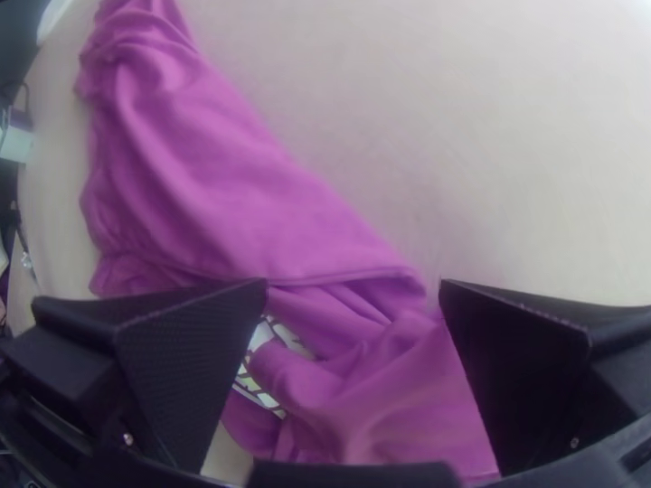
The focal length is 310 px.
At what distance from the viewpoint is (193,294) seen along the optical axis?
0.076 m

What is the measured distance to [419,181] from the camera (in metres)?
0.161

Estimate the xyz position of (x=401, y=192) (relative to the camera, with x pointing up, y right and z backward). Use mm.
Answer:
(28, 42, -164)

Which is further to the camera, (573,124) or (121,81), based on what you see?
(121,81)

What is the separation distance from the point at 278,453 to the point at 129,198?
0.177m

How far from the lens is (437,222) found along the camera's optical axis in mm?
160

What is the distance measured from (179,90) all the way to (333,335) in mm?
167

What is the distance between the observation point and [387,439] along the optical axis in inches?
5.04

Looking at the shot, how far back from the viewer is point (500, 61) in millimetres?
144

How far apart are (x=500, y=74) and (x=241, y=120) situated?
0.158 metres

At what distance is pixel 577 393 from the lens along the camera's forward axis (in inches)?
1.58

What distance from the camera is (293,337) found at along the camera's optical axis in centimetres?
14.5

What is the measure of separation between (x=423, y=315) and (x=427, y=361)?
22 millimetres

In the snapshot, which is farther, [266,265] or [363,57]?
[363,57]

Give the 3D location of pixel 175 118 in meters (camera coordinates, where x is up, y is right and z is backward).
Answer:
(0.070, -0.090, -0.157)

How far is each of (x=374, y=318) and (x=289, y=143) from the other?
0.113 meters

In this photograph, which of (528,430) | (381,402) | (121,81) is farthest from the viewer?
(121,81)

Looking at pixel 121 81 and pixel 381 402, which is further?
pixel 121 81

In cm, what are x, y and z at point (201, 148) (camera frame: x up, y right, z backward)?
(5.0, -6.9, -15.5)

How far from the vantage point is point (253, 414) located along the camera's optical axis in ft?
0.550

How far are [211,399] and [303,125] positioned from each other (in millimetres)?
155

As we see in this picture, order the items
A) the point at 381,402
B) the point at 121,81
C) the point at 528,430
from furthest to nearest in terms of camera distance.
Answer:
the point at 121,81, the point at 381,402, the point at 528,430

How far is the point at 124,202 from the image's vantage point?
6.80 inches
